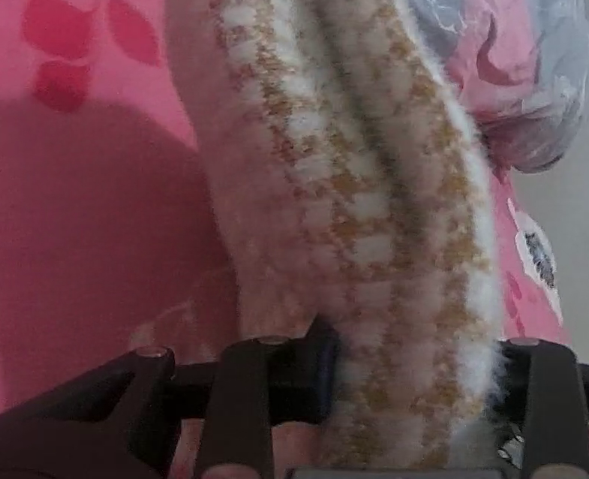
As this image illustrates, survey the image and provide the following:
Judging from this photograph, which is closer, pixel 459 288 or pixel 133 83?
pixel 459 288

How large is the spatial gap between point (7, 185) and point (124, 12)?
0.535ft

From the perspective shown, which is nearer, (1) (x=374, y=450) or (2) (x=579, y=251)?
(1) (x=374, y=450)

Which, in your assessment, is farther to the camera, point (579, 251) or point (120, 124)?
point (579, 251)

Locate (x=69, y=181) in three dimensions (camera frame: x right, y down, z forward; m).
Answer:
(-0.102, -0.024, 0.236)

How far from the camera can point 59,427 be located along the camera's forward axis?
74 millimetres

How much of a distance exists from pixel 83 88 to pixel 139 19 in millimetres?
90

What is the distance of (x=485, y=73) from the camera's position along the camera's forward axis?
74.3cm

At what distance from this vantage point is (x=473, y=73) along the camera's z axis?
2.412 ft

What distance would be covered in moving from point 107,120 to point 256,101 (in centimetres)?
16.6

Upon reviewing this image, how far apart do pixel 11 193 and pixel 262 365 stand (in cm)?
15.9

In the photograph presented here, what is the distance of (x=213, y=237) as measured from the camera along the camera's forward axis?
12.00 inches

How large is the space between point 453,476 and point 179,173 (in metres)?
0.264

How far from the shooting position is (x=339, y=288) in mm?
123

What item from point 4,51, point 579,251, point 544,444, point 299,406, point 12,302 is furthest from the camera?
point 579,251

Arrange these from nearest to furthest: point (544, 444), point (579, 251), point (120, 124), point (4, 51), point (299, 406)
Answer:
point (544, 444)
point (299, 406)
point (4, 51)
point (120, 124)
point (579, 251)

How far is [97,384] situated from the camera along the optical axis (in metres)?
0.089

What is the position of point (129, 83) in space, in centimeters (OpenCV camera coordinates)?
(-9.5, -8.4, 29.7)

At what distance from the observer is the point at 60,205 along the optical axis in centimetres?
22.7

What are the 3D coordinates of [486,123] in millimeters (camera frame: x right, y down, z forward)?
(304, -184, 840)

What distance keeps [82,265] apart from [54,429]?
0.162 meters

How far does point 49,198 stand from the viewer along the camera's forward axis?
224mm

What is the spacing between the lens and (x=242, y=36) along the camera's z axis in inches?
5.31
